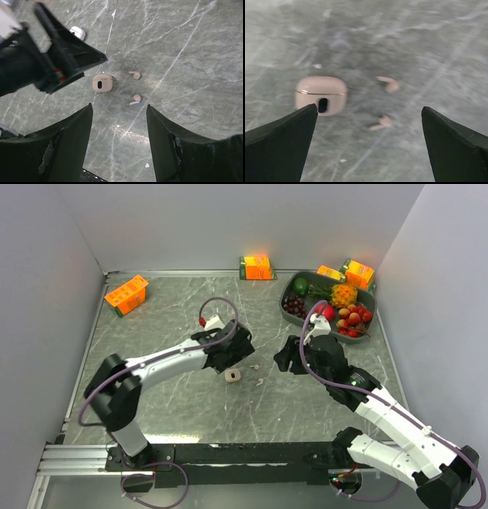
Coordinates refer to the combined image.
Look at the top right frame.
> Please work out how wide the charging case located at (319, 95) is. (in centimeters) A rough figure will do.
Roughly 6 centimeters.
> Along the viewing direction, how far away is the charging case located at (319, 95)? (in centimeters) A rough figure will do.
Looks like 19 centimeters.
